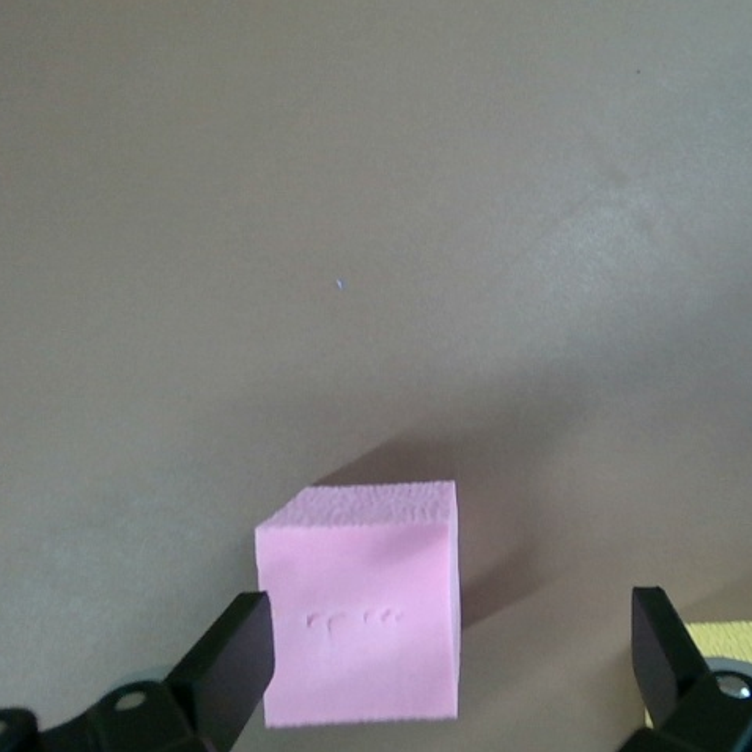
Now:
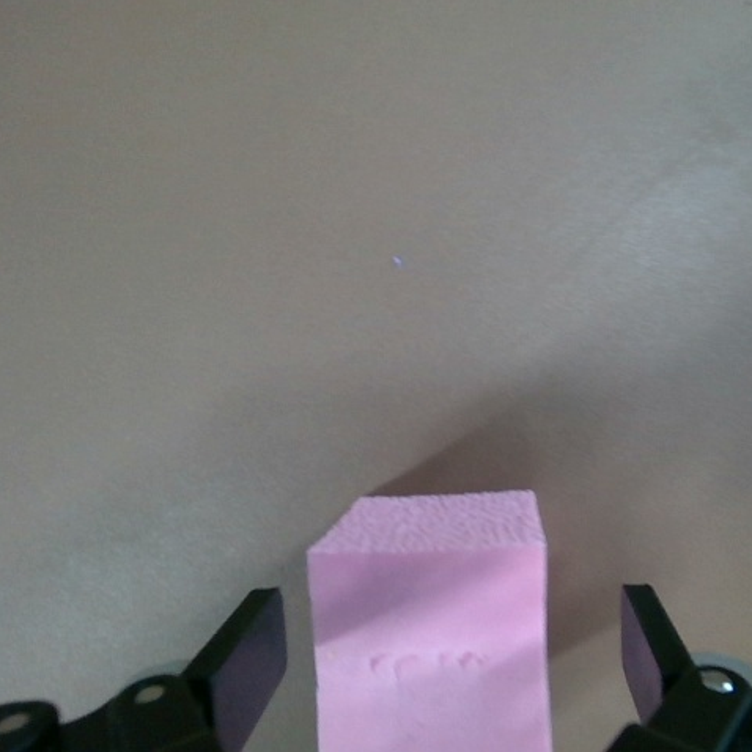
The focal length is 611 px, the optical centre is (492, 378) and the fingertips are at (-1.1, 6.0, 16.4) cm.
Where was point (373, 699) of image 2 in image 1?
[309, 650]
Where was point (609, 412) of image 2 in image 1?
[520, 415]
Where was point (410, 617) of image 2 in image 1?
[341, 582]
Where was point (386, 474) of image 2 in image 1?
[328, 467]
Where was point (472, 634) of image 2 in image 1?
[392, 595]
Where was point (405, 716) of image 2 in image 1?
[335, 664]
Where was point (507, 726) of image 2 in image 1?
[419, 670]
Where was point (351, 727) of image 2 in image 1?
[291, 674]
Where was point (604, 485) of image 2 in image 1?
[516, 476]
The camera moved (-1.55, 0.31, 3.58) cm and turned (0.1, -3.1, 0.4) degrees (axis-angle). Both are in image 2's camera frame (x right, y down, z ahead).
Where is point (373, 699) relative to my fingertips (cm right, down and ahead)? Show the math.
Same point in image 1: (309, 650)
Lens distortion: small
With the camera's turn undone = (309, 650) rotated by (-0.1, 3.1, -0.4) degrees = (346, 648)
Shift in y = 648 - 699 = -51 px
Pixels from centre = 648 - 378 = 270 px
Depth = (focal length · move down - pixels from centre · move ahead) / shift = (611 · 0.31 - 270 · 3.58) / (-51) = (189.41 - 966.6) / (-51) = -777.19 / (-51) = 15.2 cm
Right of the camera = (x - centre x) · depth / focal length = (373 - 492) · 15.2 / 611 = -3.0 cm
Down from the camera = (y - centre y) · depth / focal length = (699 - 378) · 15.2 / 611 = 8.0 cm
From the fingertips = (right, down, depth) - fingertips = (-3.0, 8.0, 15.2) - (-1.1, 6.0, 16.4) = (-1.9, 2.0, -1.2) cm
Between the fingers? no
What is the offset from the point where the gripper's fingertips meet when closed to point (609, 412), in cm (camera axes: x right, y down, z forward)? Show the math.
Same point in image 1: (520, 415)
Lens distortion: small
With the camera's turn undone = (520, 415) rotated by (-0.1, 3.1, -0.4) degrees = (554, 416)
Shift in x = 554 - 609 = -55 px
Pixels from centre = 554 - 492 = 62 px
Depth = (focal length · move right - pixels from centre · move ahead) / shift = (611 · (-1.55) - 62 · 3.58) / (-55) = (-947.05 - 221.96) / (-55) = -1169.01 / (-55) = 21.3 cm
Right of the camera = (x - centre x) · depth / focal length = (609 - 492) · 21.3 / 611 = 4.1 cm
Down from the camera = (y - centre y) · depth / focal length = (412 - 378) · 21.3 / 611 = 1.2 cm
From the fingertips = (right, down, depth) - fingertips = (4.1, 1.2, 21.3) - (-1.1, 6.0, 16.4) = (5.2, -4.8, 4.9) cm
Between the fingers? no
